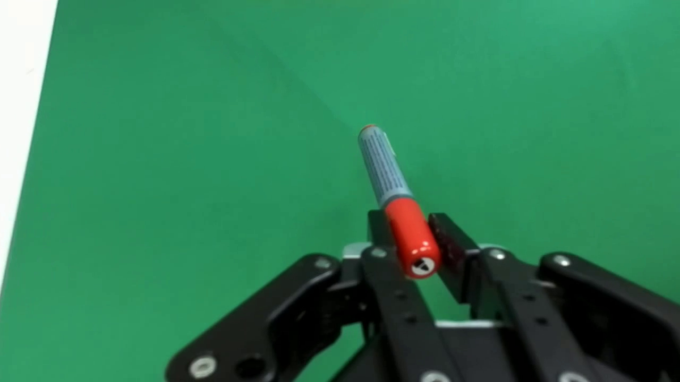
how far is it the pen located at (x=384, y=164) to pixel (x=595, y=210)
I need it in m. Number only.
0.196
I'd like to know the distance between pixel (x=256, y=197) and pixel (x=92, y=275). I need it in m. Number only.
0.161
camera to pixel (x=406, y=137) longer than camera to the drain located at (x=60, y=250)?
drain not found
